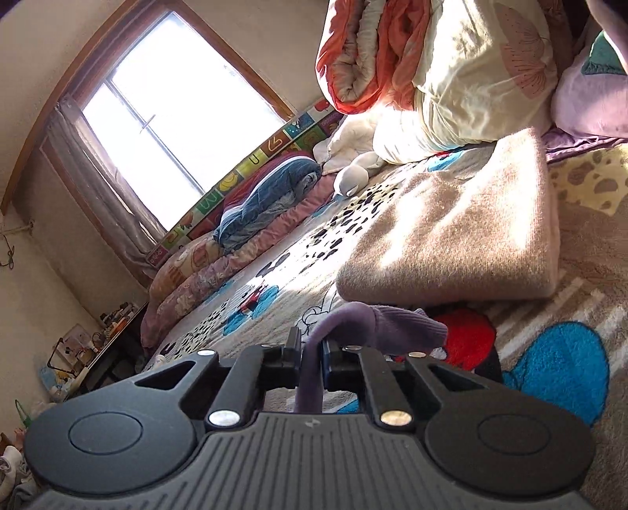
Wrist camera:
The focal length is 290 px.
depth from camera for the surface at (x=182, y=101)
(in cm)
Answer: That's 144.4 cm.
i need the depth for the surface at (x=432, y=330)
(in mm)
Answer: Its depth is about 140 mm.
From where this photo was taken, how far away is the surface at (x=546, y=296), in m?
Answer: Roughly 0.132 m from the viewpoint.
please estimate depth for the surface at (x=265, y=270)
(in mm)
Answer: That's 758 mm.
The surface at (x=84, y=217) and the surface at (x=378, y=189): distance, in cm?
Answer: Around 213.1 cm, point to point.
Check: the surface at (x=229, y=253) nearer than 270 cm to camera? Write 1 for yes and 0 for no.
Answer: 1
